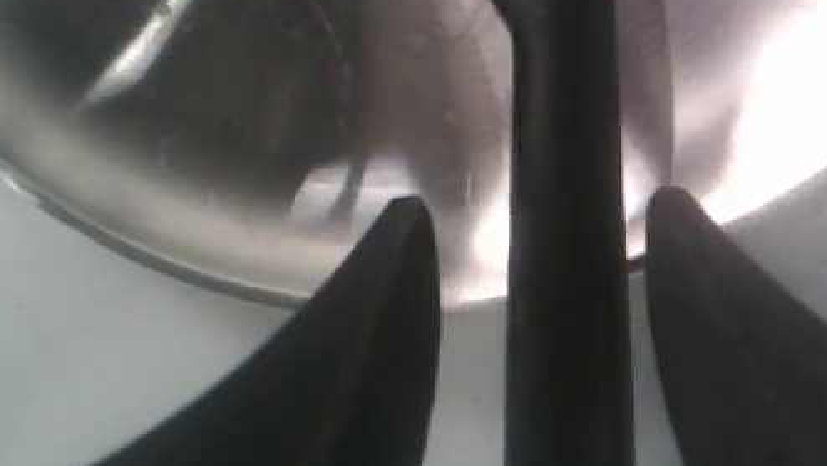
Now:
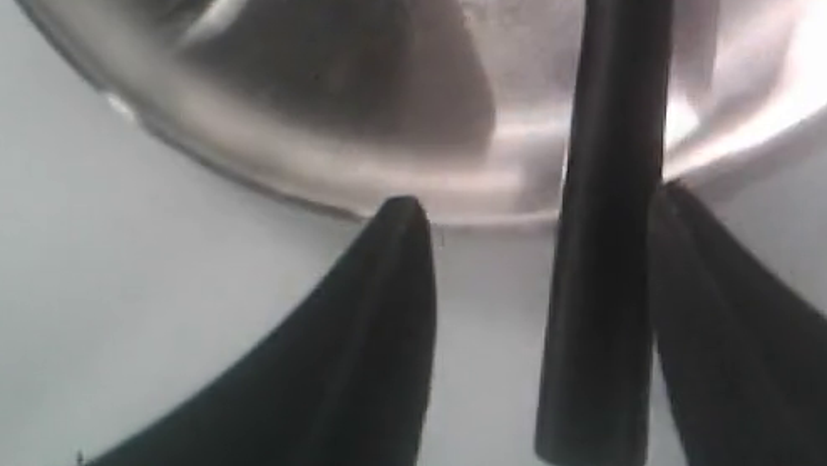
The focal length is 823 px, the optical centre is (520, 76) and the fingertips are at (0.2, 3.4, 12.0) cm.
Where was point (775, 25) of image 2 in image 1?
[758, 60]
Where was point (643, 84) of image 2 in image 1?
[589, 154]
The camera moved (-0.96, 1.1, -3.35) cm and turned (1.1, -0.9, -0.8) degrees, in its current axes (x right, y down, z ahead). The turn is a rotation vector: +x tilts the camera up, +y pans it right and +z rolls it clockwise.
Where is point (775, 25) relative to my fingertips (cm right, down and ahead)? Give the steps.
Same point in image 1: (758, 60)
Lens distortion: small
Corrected for the turn = (758, 60) rotated by (-1.1, 0.9, 0.8) degrees = (772, 79)
Disparity in y = 79 - 25 = 54 px
Pixels from centre = 79 - 76 = 3 px
Depth = (focal length * move down - pixels from centre * move ahead) / disparity = (823 * 1.1 - 3 * (-3.35)) / 54 = (905.3 - (-10.05)) / 54 = 915.35 / 54 = 17.0 cm
Right of the camera = (x - centre x) * depth / focal length = (775 - 520) * 17.0 / 823 = 5.3 cm
Down from the camera = (y - centre y) * depth / focal length = (25 - 76) * 17.0 / 823 = -1.1 cm
From the fingertips = (right, down, depth) - fingertips = (5.3, -1.1, 17.0) - (0.2, 3.4, 12.0) = (5.1, -4.5, 5.0) cm
Between the fingers? no
